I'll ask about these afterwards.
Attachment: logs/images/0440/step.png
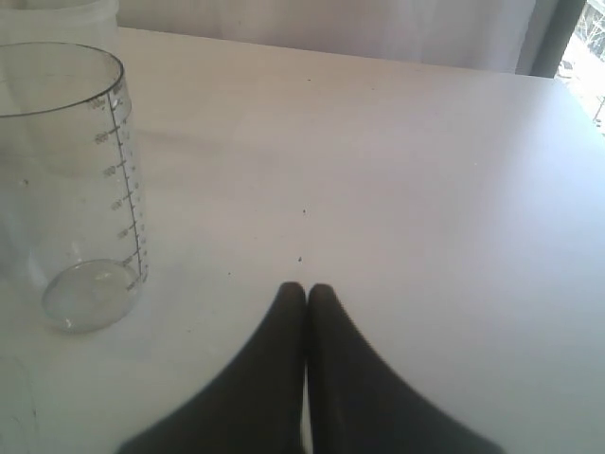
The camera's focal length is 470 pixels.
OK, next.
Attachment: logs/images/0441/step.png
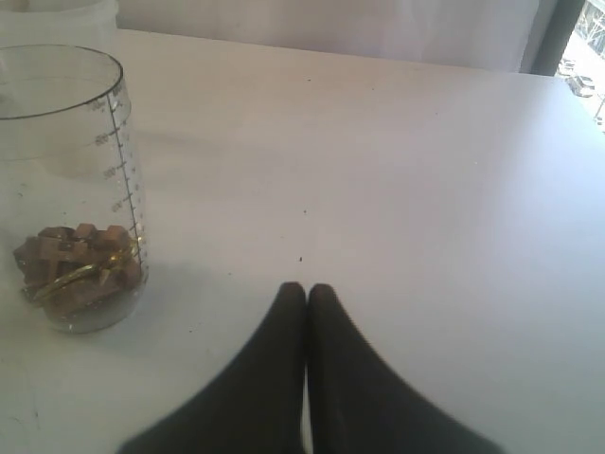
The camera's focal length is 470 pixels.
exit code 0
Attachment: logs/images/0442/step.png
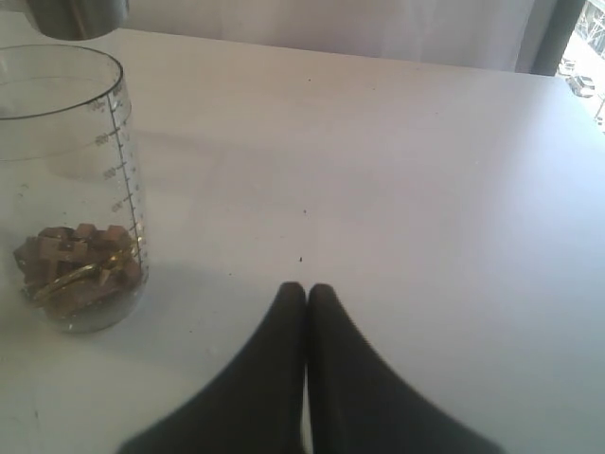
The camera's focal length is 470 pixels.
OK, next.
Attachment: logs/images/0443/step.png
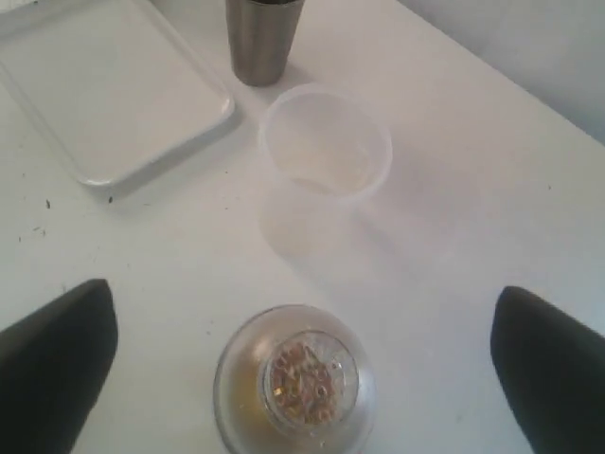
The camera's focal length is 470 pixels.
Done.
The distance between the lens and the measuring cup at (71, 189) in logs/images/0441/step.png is 0.22m.
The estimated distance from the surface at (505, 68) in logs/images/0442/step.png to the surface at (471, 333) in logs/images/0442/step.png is 0.53m.
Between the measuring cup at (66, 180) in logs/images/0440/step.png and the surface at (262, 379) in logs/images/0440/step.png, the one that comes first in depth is the surface at (262, 379) in logs/images/0440/step.png.
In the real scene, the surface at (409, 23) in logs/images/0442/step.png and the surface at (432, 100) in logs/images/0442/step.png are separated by 0.17m, point to point.
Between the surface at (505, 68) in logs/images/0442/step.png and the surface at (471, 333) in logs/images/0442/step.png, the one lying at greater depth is the surface at (505, 68) in logs/images/0442/step.png.
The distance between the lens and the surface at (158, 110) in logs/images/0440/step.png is 0.47m.
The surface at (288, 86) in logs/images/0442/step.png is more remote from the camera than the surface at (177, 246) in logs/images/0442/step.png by 0.24m.
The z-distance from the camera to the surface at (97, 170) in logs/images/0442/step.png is 0.22m.
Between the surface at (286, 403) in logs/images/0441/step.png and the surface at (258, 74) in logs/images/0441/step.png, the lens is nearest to the surface at (286, 403) in logs/images/0441/step.png.
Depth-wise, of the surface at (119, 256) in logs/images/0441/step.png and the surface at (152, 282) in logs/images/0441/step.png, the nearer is the surface at (119, 256) in logs/images/0441/step.png.
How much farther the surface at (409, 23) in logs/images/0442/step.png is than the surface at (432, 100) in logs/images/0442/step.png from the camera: 0.09m.
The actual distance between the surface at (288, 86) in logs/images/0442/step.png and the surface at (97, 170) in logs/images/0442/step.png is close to 0.40m.
